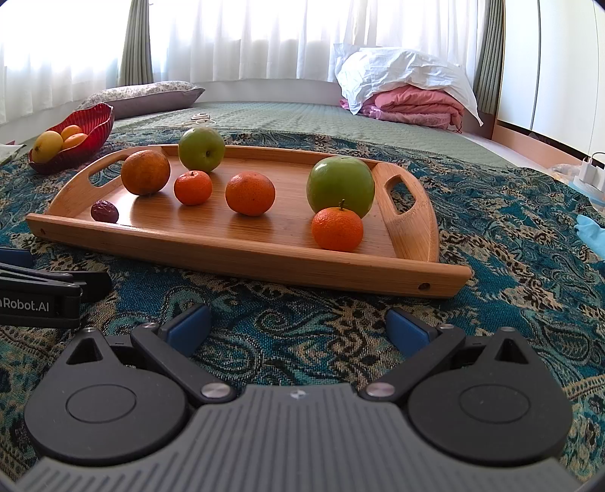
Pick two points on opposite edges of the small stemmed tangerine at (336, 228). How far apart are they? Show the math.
Real size ≈ 3.7 cm
Endpoints: (311, 226), (363, 232)
Size in pixels = √((363 − 311)² + (232 − 226)²) = 52 px
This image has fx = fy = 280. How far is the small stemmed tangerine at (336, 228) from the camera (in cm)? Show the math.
Depth = focal length × real size / size in pixels = 280 × 3.7 / 52 = 19.9 cm
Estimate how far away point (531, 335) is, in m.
0.131
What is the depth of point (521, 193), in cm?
42.4
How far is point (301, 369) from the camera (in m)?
0.125
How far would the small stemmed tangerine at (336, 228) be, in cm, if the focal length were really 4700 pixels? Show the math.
Depth = focal length × real size / size in pixels = 4700 × 3.7 / 52 = 334.4 cm
